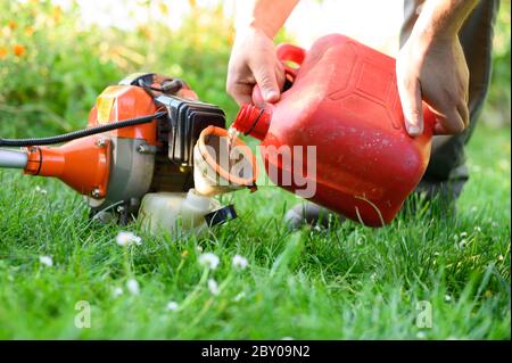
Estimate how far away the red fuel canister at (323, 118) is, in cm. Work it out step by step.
Edges: (241, 107), (411, 192)
Physical size ≈ 23.7 cm
Size in pixels = √((411 − 241)² + (192 − 107)²) = 190 px
Focal length ≈ 1900 px
Depth = focal length × physical size / size in pixels = 1900 × 23.7 / 190 = 237.0 cm
